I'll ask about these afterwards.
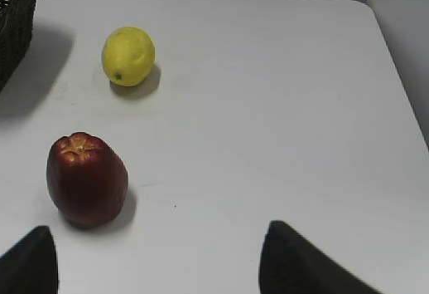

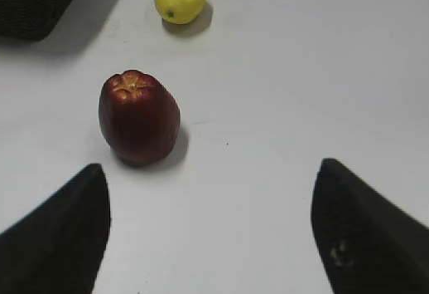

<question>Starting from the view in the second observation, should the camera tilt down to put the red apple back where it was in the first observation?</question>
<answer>no</answer>
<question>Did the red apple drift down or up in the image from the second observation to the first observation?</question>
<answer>down</answer>
